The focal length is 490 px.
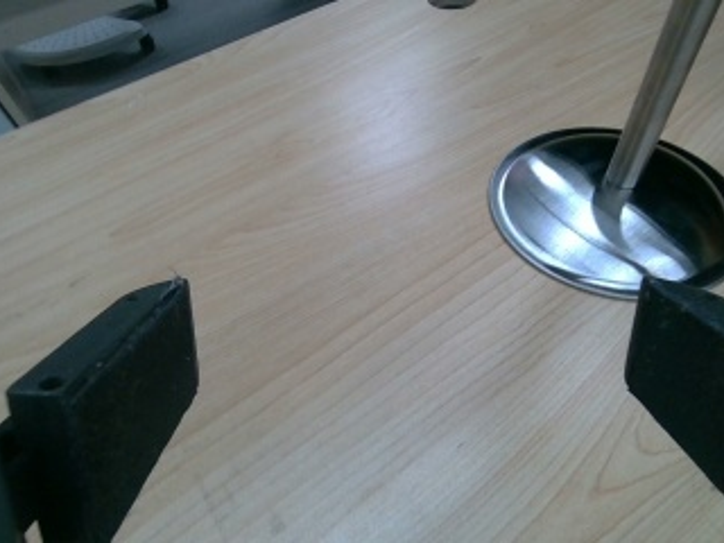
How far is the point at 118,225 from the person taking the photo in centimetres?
32.7

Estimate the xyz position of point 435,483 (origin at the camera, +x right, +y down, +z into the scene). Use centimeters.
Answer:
(3.2, 9.1, 21.1)

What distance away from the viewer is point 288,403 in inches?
9.40

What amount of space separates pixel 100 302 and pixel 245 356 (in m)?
0.10

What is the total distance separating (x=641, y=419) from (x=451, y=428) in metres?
0.09

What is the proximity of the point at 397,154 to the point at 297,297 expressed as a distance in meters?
0.13

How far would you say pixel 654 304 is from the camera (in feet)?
0.28

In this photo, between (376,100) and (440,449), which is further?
(376,100)

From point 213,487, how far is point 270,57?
37.2 centimetres

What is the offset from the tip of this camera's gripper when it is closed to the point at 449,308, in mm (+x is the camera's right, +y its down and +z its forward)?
(38, 13, 152)

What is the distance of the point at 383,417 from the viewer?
0.757ft

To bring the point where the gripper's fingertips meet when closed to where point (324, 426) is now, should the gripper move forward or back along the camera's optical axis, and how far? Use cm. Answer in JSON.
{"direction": "forward", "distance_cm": 11.7}

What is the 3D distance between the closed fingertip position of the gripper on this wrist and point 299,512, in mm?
138

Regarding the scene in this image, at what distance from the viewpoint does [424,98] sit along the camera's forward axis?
1.273 ft

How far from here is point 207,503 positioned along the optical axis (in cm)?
21.3

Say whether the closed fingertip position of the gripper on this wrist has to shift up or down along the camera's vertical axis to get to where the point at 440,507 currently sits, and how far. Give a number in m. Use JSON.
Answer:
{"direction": "down", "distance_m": 0.091}

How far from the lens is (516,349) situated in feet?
0.81

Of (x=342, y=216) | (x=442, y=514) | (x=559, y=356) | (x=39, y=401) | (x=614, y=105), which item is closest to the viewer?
(x=39, y=401)

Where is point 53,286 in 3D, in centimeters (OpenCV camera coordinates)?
(-18.9, 0.9, 29.8)

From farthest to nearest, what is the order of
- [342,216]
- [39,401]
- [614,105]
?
[614,105]
[342,216]
[39,401]

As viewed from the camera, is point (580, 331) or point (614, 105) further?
point (614, 105)

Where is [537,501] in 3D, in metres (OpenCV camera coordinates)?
(0.073, 0.095, 0.203)

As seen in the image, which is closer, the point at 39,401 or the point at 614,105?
the point at 39,401

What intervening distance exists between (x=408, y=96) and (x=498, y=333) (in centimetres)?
22.4

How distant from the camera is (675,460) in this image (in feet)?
0.69

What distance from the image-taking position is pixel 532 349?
0.808 ft

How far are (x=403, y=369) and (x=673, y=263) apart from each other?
158 mm
